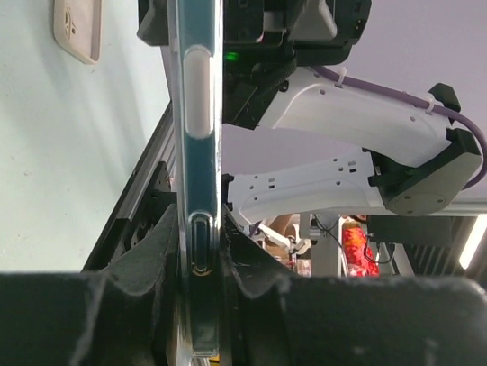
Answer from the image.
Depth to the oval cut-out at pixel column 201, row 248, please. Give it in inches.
3.9in from the camera.
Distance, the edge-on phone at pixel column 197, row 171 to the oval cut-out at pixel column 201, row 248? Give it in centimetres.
It comes to 2.3cm.
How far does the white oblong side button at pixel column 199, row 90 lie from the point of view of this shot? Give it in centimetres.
I'd say 8.3cm.
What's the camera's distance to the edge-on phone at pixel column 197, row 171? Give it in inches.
It's 3.6in away.
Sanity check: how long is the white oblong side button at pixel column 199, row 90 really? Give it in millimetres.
About 22mm.
